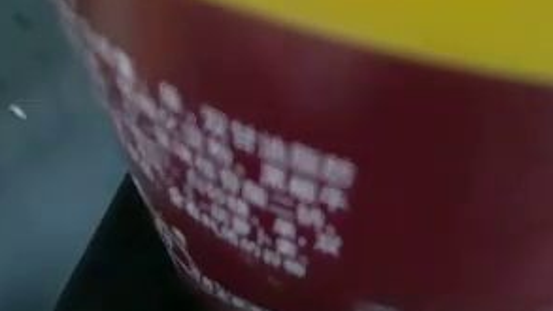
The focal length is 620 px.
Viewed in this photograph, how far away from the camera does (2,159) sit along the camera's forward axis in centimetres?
34.6

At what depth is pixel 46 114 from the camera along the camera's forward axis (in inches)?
13.87

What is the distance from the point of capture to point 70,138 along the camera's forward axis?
14.39 inches

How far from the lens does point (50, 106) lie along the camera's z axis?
1.150 ft

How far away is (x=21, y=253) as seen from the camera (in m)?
0.33

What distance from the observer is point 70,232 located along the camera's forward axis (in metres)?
0.33

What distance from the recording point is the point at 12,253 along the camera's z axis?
12.88 inches

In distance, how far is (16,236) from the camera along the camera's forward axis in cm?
33.2

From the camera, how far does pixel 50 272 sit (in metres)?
0.32
